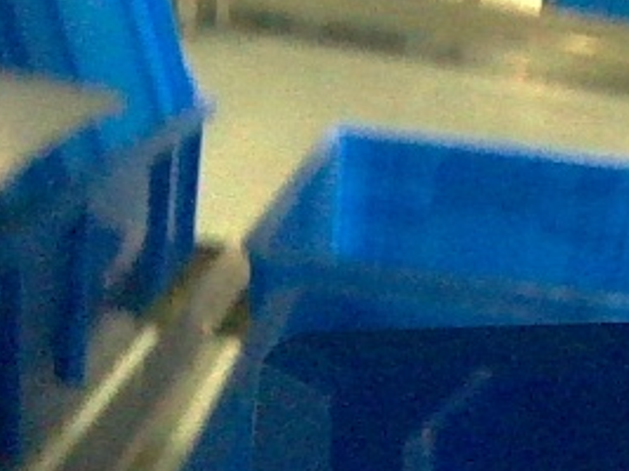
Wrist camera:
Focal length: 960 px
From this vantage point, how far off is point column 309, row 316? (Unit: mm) 515 millimeters, roughly.
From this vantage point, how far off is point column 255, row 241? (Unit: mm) 580 millimeters, roughly.
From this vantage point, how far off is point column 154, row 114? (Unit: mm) 799 millimeters, roughly.
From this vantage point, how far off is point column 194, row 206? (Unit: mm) 921 millimeters, roughly.
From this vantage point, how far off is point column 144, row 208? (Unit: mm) 796 millimeters, roughly.
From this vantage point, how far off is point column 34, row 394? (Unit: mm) 621 millimeters, roughly.
